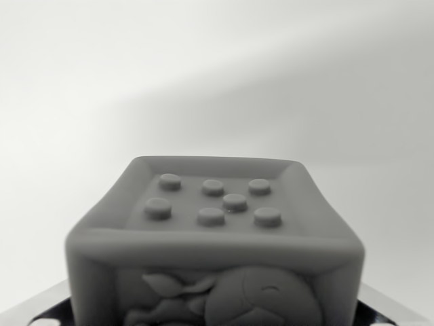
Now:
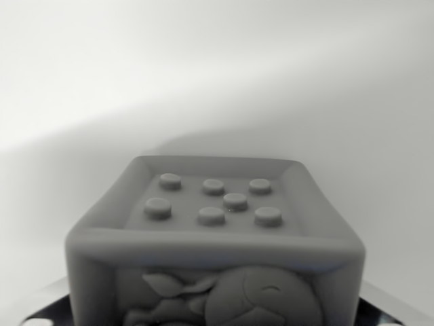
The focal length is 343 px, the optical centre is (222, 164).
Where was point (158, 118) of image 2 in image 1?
[183, 97]
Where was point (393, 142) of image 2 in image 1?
[316, 111]
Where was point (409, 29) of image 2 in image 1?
[321, 48]
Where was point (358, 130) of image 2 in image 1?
[296, 104]
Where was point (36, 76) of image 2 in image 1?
[117, 74]
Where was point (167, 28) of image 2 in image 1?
[189, 47]
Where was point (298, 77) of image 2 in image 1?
[261, 74]
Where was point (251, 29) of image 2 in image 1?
[235, 48]
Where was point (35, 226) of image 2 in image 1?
[111, 161]
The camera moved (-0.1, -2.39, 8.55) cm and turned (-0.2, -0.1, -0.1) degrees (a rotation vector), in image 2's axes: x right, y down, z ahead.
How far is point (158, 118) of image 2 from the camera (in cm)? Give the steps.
In image 1: (183, 97)
Lens distortion: small
With the camera's turn undone = (183, 97) rotated by (0.2, 0.1, 0.1) degrees = (184, 96)
Parallax in x = 184 - 158 = 26 px
Pixels from centre = 184 - 222 = -38 px
Depth = (focal length * move right - pixels from centre * move ahead) / parallax = (343 * (-0.1) - (-38) * 8.55) / 26 = (-34.3 - (-324.9)) / 26 = 290.6 / 26 = 11.2 cm
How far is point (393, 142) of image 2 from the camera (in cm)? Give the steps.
In image 1: (316, 111)
Lens distortion: small
With the camera's turn undone = (316, 111) rotated by (0.2, 0.1, 0.1) degrees = (317, 110)
Parallax in x = 317 - 393 = -76 px
Pixels from centre = 317 - 222 = 95 px
Depth = (focal length * move right - pixels from centre * move ahead) / parallax = (343 * (-0.1) - 95 * 8.55) / (-76) = (-34.3 - 812.25) / (-76) = -846.55 / (-76) = 11.1 cm
